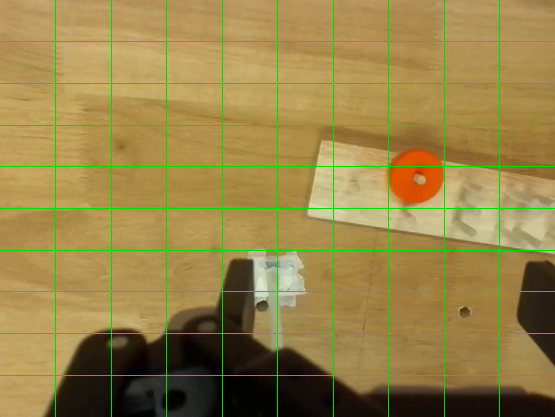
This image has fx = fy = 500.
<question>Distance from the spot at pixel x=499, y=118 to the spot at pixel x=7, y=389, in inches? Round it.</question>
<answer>16</answer>
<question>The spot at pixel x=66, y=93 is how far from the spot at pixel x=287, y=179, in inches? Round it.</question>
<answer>6</answer>
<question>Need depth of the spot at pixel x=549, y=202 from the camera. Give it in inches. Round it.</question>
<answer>14</answer>
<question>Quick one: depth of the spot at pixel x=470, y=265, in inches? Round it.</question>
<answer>15</answer>
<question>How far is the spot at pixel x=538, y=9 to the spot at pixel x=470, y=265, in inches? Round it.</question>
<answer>7</answer>
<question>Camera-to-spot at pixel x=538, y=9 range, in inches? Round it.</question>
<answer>13</answer>
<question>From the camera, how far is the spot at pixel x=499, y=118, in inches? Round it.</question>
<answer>14</answer>
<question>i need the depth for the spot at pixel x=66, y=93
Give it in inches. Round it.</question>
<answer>13</answer>
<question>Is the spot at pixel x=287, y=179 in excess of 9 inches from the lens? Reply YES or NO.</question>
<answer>YES</answer>
